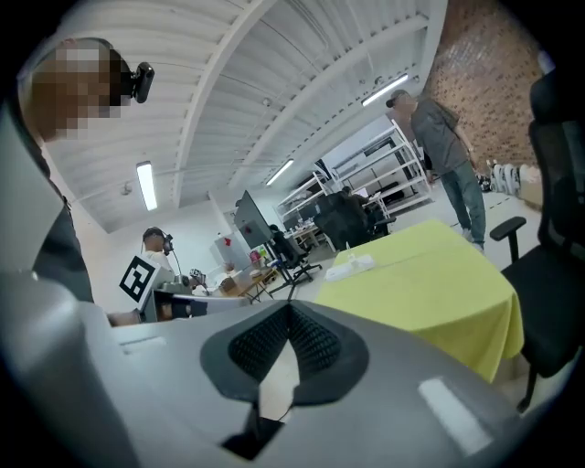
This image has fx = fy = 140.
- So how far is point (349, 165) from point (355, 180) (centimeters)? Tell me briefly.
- Looks like 62 centimetres.
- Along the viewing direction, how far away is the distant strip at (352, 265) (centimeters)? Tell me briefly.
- The distant strip at (352, 265) sits about 53 centimetres away.
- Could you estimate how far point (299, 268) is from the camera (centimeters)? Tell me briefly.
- About 314 centimetres.
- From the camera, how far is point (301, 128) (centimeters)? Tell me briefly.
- The camera is 282 centimetres from point (301, 128).
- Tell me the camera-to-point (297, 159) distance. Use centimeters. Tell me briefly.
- 410 centimetres, roughly.
